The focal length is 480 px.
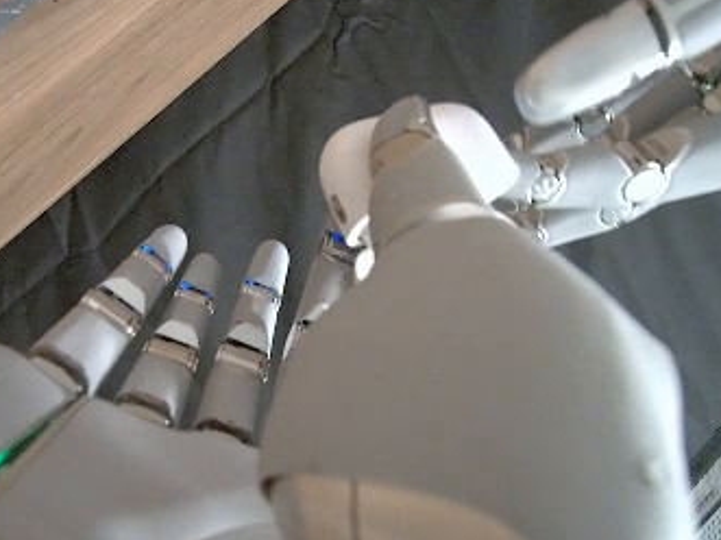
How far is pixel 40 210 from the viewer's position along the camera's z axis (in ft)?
1.558

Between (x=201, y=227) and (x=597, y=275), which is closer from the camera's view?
(x=201, y=227)

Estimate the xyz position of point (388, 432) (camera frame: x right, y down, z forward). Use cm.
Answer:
(0.3, 1.7, 5.6)

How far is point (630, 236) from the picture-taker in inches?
31.91

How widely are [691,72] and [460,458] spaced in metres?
0.215

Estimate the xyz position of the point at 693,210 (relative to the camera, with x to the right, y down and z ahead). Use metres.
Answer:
(0.481, -0.075, 0.859)

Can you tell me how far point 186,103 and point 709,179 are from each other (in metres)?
0.502

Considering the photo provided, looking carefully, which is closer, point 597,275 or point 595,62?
point 595,62

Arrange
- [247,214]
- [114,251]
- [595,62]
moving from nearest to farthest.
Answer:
[595,62]
[114,251]
[247,214]

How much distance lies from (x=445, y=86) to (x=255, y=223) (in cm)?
30.6

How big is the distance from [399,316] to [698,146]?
17.1 cm

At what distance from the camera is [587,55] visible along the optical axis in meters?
0.154

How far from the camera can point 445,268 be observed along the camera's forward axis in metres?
0.069

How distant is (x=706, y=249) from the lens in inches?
34.06

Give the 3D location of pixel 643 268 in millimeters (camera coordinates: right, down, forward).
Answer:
(399, 6, 816)

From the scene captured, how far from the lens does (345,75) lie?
637 millimetres

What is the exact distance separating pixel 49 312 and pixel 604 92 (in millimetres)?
541

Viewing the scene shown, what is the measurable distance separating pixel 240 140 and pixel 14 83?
11.16 inches

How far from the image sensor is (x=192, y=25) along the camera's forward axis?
17.96 inches

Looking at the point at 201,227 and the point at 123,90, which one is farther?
the point at 201,227

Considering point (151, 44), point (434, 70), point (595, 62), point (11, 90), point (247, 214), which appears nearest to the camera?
point (595, 62)

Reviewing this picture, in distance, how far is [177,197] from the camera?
544mm

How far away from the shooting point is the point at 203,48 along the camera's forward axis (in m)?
0.511
